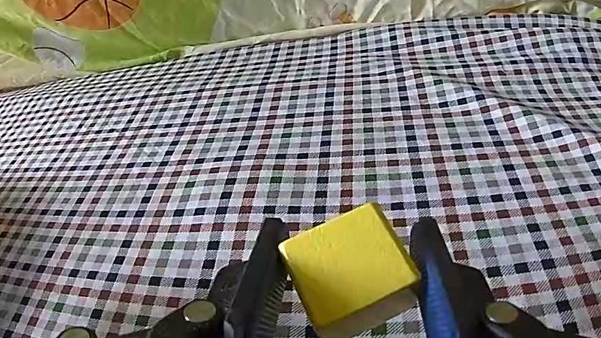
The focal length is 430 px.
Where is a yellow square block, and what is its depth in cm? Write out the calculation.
Location: (351, 271)
Opposite edges: (300, 297), (404, 249)
Apparent size = sqrt((404 - 300)^2 + (297 - 249)^2) = 115 px
Real size: about 2.8 cm
Depth = focal length * real size / apparent size = 430 * 2.8 / 115 = 10.5 cm
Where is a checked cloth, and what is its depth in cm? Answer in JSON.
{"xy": [575, 161], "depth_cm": 23.3}
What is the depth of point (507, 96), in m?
0.301
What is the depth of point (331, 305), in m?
0.094
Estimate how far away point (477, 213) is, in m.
0.211
